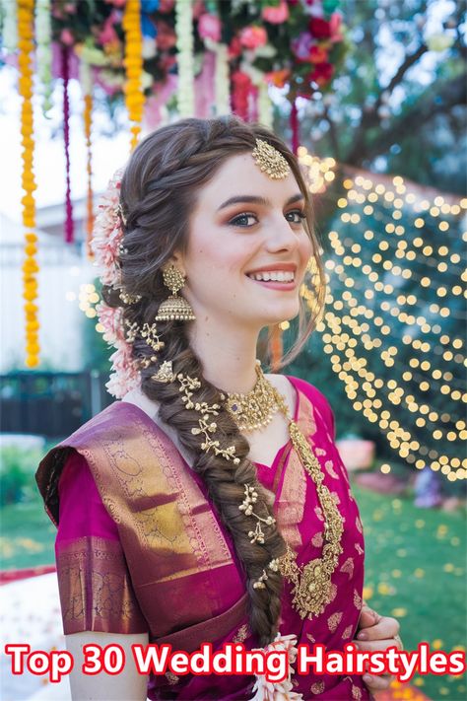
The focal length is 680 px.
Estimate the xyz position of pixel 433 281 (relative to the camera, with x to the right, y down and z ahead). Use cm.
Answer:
(164, -57, 559)

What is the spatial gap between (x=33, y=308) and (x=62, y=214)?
452cm

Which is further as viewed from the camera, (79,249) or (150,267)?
(79,249)

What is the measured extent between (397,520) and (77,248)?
3954mm

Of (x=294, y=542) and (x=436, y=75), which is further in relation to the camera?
(x=436, y=75)

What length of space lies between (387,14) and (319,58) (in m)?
3.44

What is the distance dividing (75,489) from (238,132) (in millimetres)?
852

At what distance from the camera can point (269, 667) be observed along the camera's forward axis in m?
1.31

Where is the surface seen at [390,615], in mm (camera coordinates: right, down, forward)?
(1016, 1714, 4383)

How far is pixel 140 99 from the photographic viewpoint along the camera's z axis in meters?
2.74

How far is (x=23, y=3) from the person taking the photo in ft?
9.06

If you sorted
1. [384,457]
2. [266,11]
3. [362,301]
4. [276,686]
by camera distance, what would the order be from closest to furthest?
[276,686] → [266,11] → [362,301] → [384,457]

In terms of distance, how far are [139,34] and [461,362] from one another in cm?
319

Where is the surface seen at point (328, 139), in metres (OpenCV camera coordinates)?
(0.88, -1.95, 6.28)

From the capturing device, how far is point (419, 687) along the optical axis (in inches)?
144

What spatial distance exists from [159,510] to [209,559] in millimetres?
138

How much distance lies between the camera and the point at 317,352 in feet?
19.5

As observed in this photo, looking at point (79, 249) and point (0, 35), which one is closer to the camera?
point (0, 35)

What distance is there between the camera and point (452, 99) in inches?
238

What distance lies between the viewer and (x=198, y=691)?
4.38ft

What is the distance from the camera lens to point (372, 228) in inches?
227

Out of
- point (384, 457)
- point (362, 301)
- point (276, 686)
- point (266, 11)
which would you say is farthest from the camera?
point (384, 457)

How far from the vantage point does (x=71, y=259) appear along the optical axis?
22.4 feet
